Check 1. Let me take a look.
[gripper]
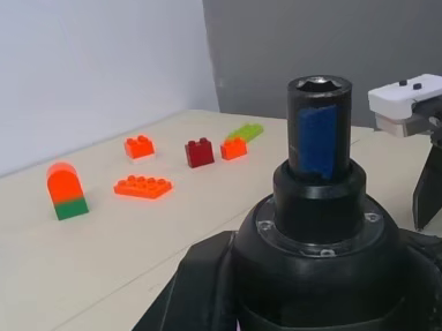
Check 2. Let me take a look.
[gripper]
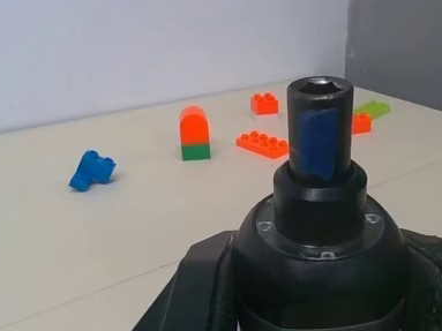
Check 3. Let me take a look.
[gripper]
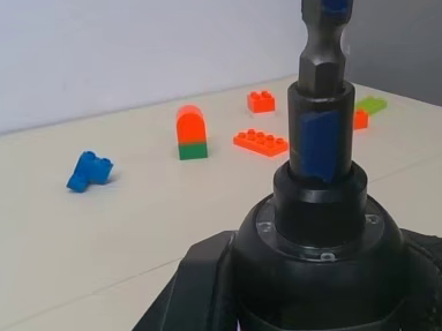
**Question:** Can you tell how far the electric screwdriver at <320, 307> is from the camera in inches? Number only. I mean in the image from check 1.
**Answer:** 2.8

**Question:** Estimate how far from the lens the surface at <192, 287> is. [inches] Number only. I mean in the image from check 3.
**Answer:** 2.9

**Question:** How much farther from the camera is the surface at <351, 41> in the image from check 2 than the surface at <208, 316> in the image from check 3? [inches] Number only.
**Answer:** 33.8

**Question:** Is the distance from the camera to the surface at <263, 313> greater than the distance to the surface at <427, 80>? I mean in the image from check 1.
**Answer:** no

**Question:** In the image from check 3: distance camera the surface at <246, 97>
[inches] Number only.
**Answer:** 29.3

